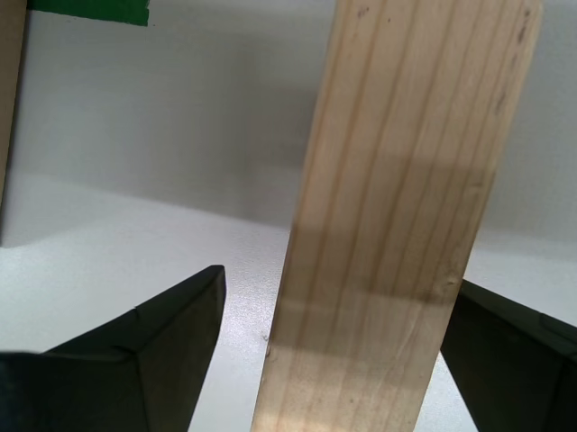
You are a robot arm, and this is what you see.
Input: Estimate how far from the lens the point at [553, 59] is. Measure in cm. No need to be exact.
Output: About 12 centimetres from the camera.
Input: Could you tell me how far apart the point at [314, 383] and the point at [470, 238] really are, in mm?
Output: Estimated: 46 millimetres.
